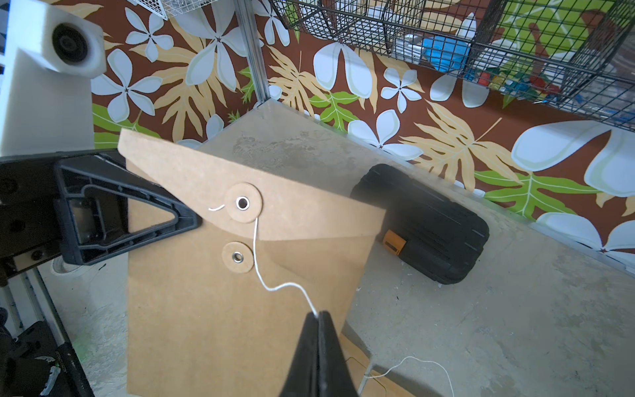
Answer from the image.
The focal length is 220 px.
In order to align with the black case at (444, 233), should the arm translate left or right?
Answer: right
How far does the hand need to go straight ahead to be even with the black case? Measure in cm.
Answer: 27.6 cm
